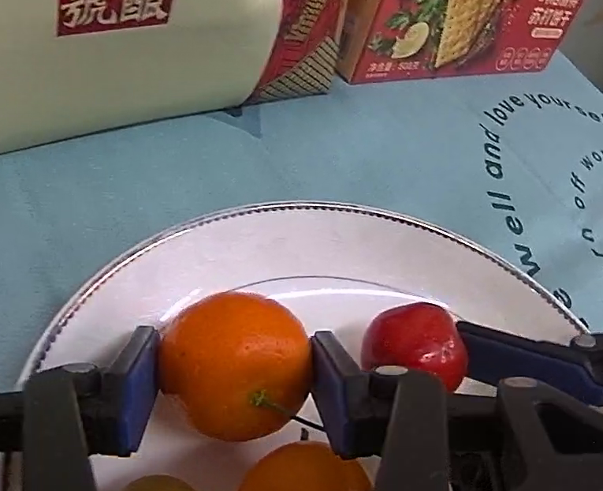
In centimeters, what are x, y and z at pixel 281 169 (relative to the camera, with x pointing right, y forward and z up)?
(-0.8, 25.2, 3.3)

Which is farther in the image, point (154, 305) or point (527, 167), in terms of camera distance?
point (527, 167)

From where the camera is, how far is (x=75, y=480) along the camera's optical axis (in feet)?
0.215

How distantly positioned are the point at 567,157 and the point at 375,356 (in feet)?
0.797

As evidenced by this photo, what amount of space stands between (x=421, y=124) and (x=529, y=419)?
0.812 ft

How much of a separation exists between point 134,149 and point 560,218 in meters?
0.222

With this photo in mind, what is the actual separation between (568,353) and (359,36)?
0.203 metres

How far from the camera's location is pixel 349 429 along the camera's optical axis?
0.103 m

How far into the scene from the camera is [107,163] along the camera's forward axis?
223mm

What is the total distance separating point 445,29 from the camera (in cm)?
32.3

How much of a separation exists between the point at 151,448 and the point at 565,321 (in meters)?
0.151

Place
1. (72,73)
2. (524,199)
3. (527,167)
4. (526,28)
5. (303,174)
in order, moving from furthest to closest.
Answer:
(526,28), (527,167), (524,199), (303,174), (72,73)

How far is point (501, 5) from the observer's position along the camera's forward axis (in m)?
0.336

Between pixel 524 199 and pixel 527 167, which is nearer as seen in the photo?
pixel 524 199

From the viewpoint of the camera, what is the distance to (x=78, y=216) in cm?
20.2

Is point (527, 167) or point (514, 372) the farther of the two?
point (527, 167)

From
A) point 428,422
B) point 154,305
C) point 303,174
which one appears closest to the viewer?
point 428,422

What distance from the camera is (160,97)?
22.7cm

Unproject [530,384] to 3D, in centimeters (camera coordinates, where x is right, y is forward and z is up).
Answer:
(4.1, 9.8, -2.5)

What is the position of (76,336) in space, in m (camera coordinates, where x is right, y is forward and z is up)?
(-0.059, 0.145, -0.025)

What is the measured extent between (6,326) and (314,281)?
0.103 meters

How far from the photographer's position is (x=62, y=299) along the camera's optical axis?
0.582 ft

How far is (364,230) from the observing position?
0.684 ft
